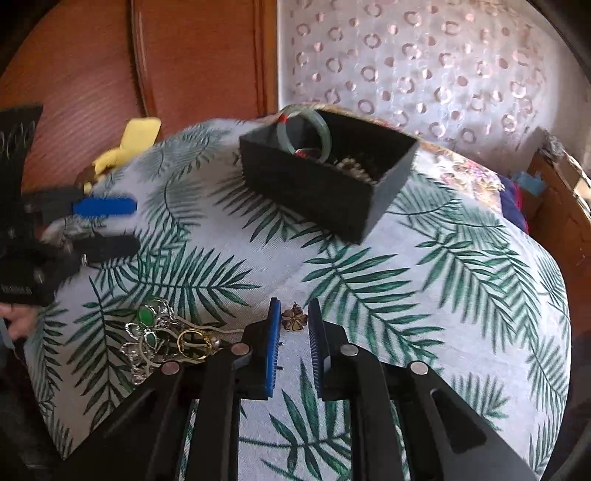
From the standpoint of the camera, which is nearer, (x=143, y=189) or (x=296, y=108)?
(x=296, y=108)

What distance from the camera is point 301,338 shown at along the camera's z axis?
126 mm

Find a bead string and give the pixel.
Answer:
(357, 167)

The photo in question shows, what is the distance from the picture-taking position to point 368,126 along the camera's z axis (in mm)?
212

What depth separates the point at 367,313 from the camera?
134 mm

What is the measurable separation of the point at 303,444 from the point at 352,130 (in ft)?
0.91

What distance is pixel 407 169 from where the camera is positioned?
188 millimetres

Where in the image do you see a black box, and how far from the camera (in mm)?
[325, 185], 150 mm

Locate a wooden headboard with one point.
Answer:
(166, 74)

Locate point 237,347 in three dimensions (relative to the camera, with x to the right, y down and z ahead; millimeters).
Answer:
(-21, 37, 79)

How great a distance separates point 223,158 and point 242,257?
0.555 ft

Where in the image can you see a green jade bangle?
(317, 124)

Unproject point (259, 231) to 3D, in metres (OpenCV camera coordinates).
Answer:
(-0.028, -0.015, 0.182)

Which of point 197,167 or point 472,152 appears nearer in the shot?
point 197,167

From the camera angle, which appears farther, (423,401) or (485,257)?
(485,257)

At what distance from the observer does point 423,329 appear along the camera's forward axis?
12.4 cm

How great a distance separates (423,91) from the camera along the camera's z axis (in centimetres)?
127.7

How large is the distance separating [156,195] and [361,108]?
2030mm

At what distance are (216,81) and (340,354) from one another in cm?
119.3

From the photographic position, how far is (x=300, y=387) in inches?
4.20

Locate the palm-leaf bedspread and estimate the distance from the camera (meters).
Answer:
(425, 296), 0.140 meters

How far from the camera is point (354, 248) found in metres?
0.17
